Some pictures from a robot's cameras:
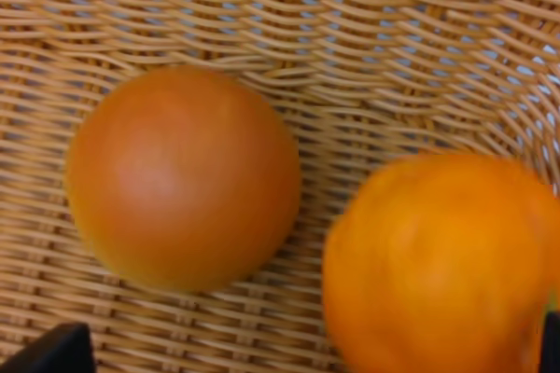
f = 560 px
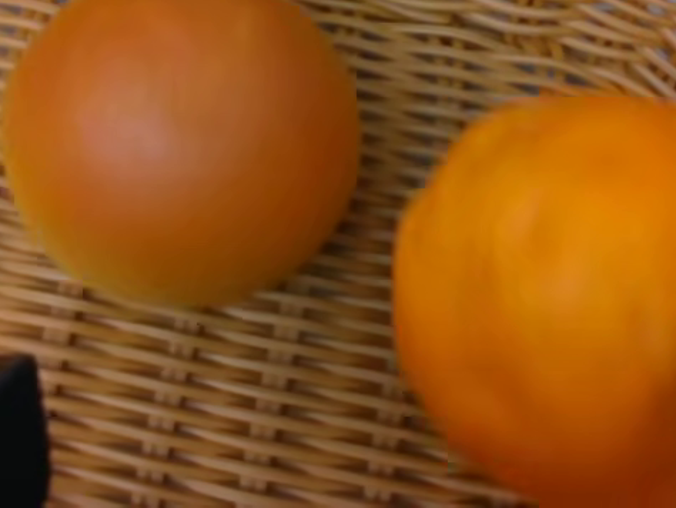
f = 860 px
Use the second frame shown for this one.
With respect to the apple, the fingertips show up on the right side of the frame.
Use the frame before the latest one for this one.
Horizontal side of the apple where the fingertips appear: right
